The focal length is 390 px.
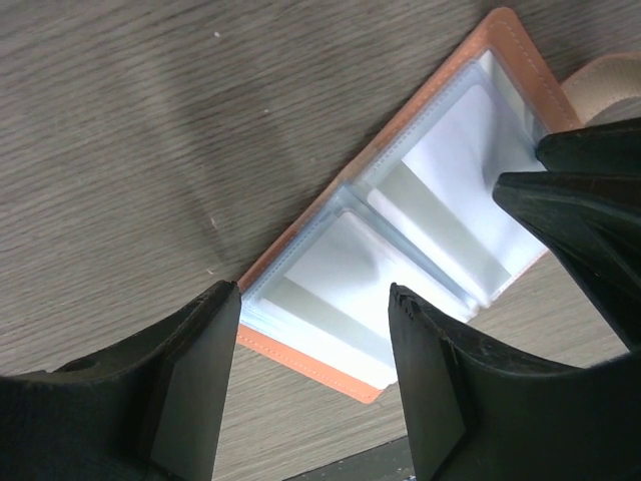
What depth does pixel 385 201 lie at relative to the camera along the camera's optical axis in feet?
0.476

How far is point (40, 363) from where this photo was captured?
0.540 ft

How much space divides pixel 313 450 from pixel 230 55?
0.226 meters

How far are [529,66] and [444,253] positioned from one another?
7.4 centimetres

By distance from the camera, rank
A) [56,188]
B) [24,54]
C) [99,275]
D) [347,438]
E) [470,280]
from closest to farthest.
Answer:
1. [24,54]
2. [56,188]
3. [99,275]
4. [470,280]
5. [347,438]

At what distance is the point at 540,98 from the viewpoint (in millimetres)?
139

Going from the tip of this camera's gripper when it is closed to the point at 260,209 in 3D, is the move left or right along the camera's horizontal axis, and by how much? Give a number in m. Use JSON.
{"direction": "left", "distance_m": 0.019}

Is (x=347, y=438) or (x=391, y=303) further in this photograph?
(x=347, y=438)

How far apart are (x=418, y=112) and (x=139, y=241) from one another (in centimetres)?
10.9

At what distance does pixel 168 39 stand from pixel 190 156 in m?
0.035

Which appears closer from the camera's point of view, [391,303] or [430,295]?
[391,303]

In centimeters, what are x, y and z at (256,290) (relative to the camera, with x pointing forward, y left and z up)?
(15.7, 2.6, -1.9)

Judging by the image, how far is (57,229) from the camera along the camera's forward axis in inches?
5.30

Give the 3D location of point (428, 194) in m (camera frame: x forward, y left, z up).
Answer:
(0.147, -0.040, 0.018)

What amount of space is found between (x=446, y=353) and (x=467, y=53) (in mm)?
98

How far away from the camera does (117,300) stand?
15.5 centimetres

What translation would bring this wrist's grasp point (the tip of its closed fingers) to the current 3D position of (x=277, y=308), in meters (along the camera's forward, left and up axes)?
(0.014, 0.015, -0.009)

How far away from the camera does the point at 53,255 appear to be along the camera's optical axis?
13.9cm

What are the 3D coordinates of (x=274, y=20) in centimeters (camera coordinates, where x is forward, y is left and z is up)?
(11.3, 1.4, 6.4)

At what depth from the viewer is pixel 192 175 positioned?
0.439ft

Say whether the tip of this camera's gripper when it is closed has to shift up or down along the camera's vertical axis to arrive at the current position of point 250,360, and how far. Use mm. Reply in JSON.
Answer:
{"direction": "down", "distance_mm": 38}

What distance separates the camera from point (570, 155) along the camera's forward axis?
0.135m

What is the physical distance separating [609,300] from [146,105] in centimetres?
15.6

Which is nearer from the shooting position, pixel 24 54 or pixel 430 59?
pixel 24 54

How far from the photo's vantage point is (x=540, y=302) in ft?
0.683

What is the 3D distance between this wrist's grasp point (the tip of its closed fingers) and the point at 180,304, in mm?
57

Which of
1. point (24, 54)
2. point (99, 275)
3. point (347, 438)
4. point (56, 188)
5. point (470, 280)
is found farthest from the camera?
point (347, 438)
